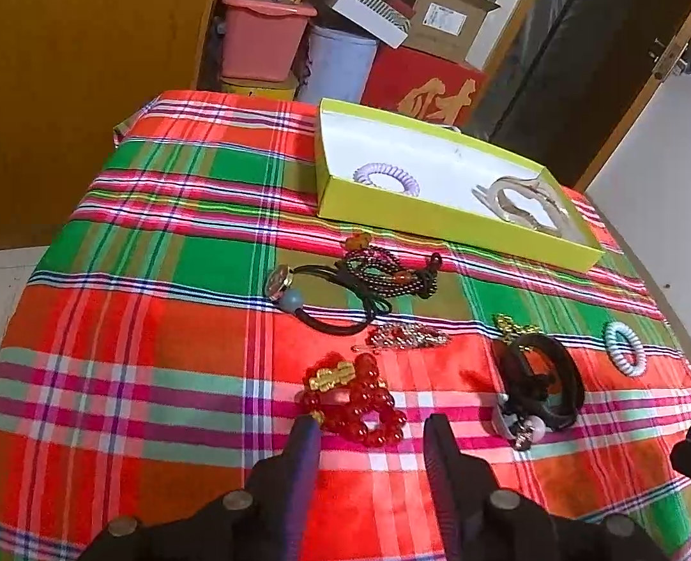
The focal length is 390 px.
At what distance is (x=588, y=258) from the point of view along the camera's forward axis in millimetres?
331

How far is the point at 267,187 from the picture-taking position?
0.285 meters

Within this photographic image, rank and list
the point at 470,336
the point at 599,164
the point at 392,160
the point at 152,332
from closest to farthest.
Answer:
the point at 152,332
the point at 470,336
the point at 392,160
the point at 599,164

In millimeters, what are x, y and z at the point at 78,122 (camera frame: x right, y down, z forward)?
(-510, -314, 577)

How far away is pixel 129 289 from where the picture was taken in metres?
0.189

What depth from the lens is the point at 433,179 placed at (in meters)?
0.363

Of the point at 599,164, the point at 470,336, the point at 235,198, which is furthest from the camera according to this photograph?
the point at 599,164

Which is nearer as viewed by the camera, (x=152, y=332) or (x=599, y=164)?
(x=152, y=332)

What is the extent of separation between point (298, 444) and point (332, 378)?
3.04 inches

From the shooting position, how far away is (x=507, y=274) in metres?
0.300

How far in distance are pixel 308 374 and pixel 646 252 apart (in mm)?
2029

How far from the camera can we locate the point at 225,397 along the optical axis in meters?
0.166

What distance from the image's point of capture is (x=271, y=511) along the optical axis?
7.2 centimetres

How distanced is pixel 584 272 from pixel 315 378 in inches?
12.25

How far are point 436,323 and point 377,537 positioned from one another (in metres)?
0.135

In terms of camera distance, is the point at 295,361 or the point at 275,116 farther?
the point at 275,116

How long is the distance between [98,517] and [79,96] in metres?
0.729

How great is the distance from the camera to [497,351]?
0.776ft

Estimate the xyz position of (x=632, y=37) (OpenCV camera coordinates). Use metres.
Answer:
(1.397, -1.301, 1.304)

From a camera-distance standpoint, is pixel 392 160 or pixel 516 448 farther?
pixel 392 160

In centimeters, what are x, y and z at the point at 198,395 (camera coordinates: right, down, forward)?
(-6.7, 5.0, 16.3)

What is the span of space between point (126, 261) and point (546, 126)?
7.274 ft

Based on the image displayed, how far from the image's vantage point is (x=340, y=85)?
977mm
